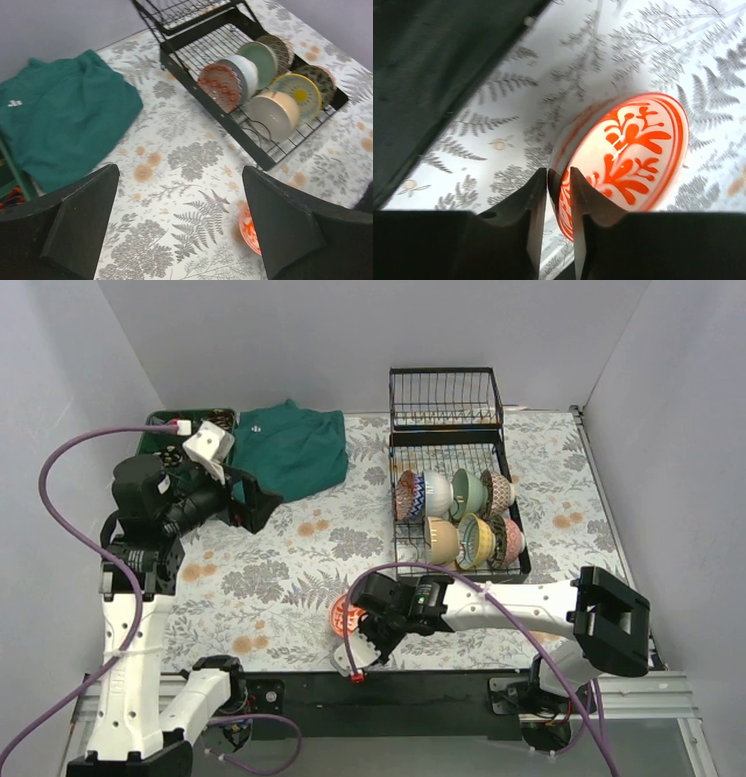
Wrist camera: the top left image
Compared with the jaws, the green cloth at (64, 116) is off to the left.
Measured along the approach axis, the fingertips are short of the green cloth at (64, 116) by 27.1 centimetres.
